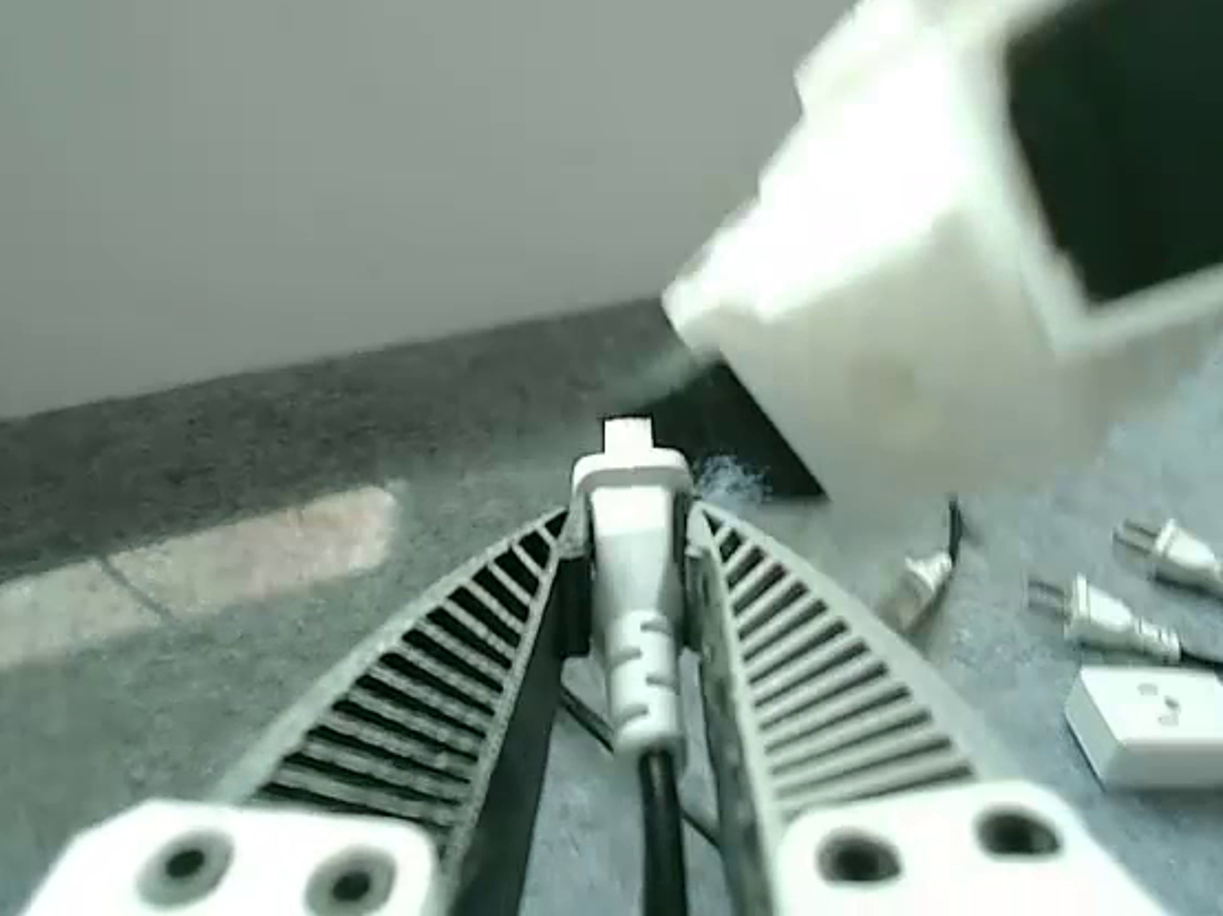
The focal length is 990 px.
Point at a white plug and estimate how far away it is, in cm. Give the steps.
Location: (1149, 727)
Endpoints: (1165, 669), (1165, 786)
Apparent size = 786 - 669 = 117 px
Real size: about 3.7 cm
Depth = focal length * real size / apparent size = 990 * 3.7 / 117 = 31.3 cm
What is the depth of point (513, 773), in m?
0.094
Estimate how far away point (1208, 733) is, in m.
0.302
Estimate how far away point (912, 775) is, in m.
0.083
